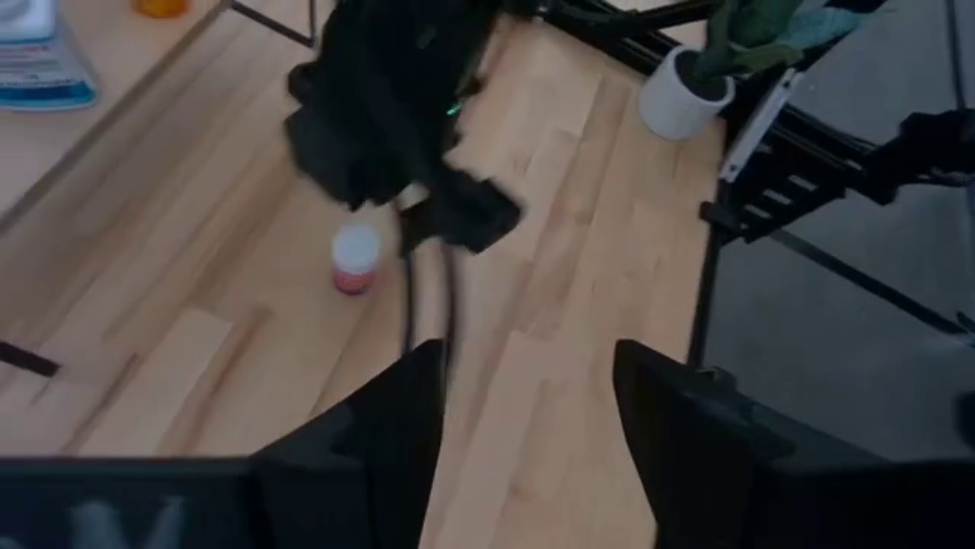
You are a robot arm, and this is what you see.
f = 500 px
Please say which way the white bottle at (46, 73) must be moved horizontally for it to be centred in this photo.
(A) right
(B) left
(A) right
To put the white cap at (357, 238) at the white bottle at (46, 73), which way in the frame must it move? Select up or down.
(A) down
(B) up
(B) up
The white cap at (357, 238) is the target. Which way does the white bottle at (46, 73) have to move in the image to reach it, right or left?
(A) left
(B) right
(B) right
